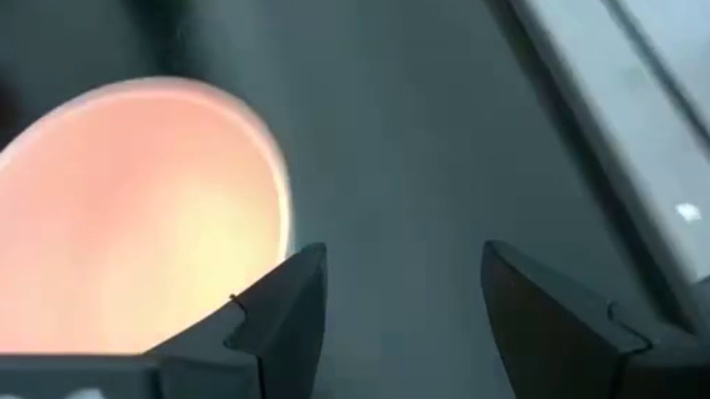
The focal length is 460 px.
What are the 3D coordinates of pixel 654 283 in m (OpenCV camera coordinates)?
(0.259, 0.073, 0.395)

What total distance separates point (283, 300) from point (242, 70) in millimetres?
392

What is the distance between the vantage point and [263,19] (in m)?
0.452

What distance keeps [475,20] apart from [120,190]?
0.385 m

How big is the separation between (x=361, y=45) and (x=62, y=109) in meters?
0.283

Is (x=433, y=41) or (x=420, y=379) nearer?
(x=420, y=379)

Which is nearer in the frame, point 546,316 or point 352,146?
point 546,316

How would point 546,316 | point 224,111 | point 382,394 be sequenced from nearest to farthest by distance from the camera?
point 546,316 < point 224,111 < point 382,394

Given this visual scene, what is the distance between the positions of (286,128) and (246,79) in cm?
6.3

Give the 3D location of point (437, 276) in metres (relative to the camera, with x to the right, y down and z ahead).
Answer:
(0.068, 0.063, 0.381)

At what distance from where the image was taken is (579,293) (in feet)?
0.251

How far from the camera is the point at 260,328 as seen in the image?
0.066 metres

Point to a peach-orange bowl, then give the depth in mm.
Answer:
(118,221), 274 mm

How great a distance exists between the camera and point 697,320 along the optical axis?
0.381 m

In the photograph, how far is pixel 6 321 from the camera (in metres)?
0.234

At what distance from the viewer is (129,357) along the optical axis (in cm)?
3.7

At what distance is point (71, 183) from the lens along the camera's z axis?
0.845ft

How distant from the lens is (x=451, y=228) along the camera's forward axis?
0.396 meters
